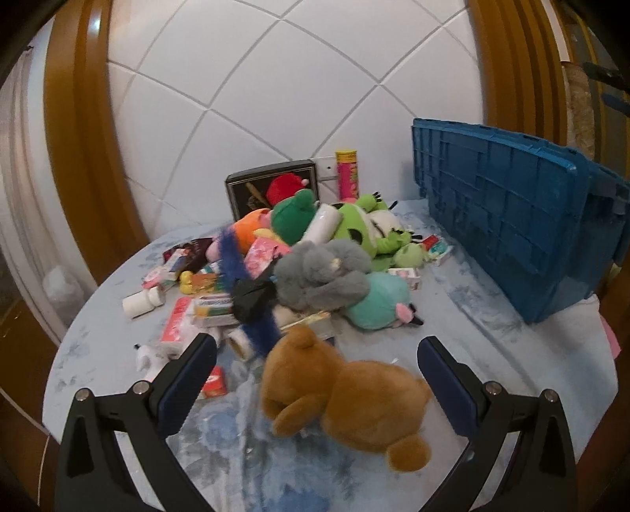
distance from camera to the desk seen at x=491, y=335	311 millimetres.
farther object (the surface at x=156, y=399 | the brown teddy bear seen at x=347, y=398)	The brown teddy bear seen at x=347, y=398.
camera depth of the surface at x=355, y=172	714 millimetres.
depth reading for the surface at x=294, y=236	489 millimetres.
closer to camera (the surface at x=353, y=64 vs the surface at x=405, y=171)	The surface at x=353, y=64.
deeper object, the surface at x=323, y=238 vs the surface at x=205, y=432	The surface at x=323, y=238.
